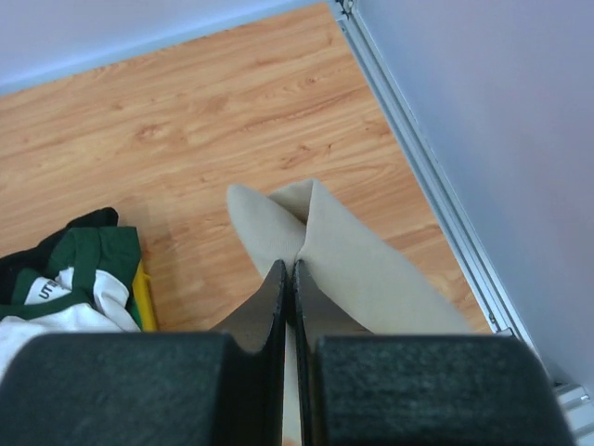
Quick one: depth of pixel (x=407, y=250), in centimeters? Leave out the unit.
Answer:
50.5
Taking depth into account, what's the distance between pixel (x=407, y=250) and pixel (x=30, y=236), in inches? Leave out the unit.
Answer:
21.3
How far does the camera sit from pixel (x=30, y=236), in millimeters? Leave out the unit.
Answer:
512
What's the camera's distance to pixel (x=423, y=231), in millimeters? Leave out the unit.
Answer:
513
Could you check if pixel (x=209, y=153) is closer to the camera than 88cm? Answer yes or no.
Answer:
yes
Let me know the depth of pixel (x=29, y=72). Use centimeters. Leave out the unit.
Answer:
58.5
